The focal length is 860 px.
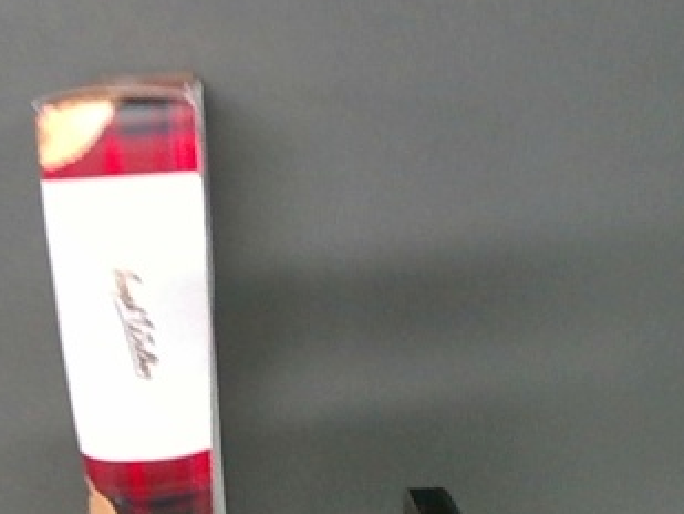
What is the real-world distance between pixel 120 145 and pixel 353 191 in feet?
0.370

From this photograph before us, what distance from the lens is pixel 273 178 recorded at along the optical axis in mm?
298

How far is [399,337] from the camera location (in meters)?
0.319

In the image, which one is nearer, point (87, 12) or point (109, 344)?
point (109, 344)

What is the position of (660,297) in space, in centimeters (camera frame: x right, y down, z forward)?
(11.1, 1.4, 32.5)

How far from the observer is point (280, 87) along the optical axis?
29.0 cm

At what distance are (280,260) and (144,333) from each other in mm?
94

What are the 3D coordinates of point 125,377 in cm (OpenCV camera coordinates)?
(-5.7, 3.2, 22.1)

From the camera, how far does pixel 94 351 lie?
0.221 meters

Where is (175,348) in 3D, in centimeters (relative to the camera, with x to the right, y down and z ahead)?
(-4.4, 2.4, 22.3)

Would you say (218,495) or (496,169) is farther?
(496,169)

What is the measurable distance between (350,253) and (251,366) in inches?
2.19

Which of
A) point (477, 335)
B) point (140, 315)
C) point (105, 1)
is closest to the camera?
point (140, 315)

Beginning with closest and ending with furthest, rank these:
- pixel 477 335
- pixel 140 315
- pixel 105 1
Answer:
pixel 140 315 < pixel 105 1 < pixel 477 335

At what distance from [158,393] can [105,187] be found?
5.6 centimetres

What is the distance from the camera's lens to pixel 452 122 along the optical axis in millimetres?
300

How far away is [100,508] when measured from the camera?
0.772 ft

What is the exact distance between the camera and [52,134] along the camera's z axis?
0.680ft

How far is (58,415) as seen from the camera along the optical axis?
1.024 ft

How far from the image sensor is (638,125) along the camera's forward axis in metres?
0.307

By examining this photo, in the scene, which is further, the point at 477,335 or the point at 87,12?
the point at 477,335

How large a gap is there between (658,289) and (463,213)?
0.075m

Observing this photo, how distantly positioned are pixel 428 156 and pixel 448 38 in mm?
40
